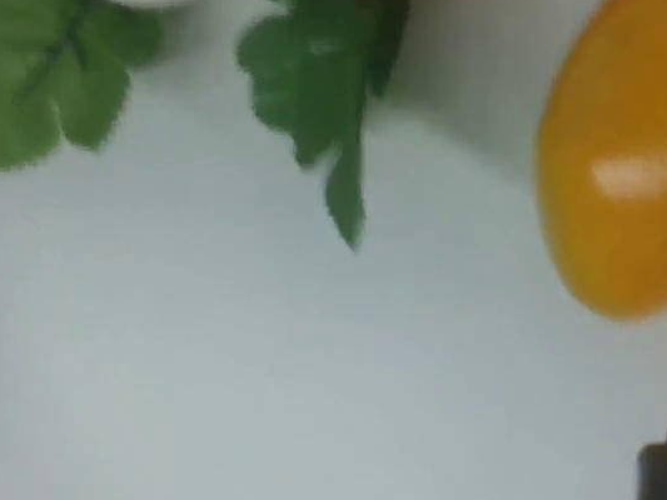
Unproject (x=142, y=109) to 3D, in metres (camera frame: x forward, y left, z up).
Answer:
(0.353, 0.056, 0.042)

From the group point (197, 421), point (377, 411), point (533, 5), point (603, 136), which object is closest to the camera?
point (603, 136)

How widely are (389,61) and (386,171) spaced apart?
44mm

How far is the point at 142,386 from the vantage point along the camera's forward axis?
0.363 metres

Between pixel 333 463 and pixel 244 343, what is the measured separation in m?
0.044

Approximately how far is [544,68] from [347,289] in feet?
0.275

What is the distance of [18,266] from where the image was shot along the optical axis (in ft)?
1.278

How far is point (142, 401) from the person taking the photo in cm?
36.4

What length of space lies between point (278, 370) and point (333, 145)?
97 millimetres

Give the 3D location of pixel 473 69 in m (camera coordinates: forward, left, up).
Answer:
(0.289, -0.035, 0.046)

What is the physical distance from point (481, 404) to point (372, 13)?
4.11 inches

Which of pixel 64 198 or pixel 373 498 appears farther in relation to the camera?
pixel 64 198

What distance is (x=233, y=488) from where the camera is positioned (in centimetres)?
34.5

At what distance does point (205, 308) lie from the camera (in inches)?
13.63

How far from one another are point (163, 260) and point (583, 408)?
0.141m

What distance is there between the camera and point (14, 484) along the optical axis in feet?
1.312

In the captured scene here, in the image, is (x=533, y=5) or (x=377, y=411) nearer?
(x=533, y=5)

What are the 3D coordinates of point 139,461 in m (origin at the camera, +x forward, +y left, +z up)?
(0.366, 0.059, -0.066)

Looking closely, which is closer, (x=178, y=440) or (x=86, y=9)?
(x=86, y=9)

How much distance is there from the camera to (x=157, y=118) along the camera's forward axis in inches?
13.78

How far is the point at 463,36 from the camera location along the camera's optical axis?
11.39 inches

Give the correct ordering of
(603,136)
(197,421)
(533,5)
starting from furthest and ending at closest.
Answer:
(197,421) → (533,5) → (603,136)

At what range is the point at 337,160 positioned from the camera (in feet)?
0.840
